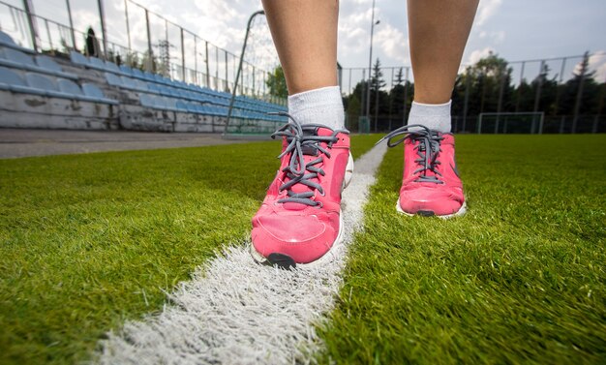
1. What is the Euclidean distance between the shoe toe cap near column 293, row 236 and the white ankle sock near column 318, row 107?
roughly 0.205 meters
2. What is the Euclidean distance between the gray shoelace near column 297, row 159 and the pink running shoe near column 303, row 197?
roughly 0.061 meters
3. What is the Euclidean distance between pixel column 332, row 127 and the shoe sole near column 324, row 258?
roughly 0.216 meters
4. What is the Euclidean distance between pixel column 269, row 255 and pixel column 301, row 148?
roughly 0.172 meters
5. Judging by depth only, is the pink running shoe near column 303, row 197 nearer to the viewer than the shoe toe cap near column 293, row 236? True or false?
false
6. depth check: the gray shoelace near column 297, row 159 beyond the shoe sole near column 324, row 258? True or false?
true
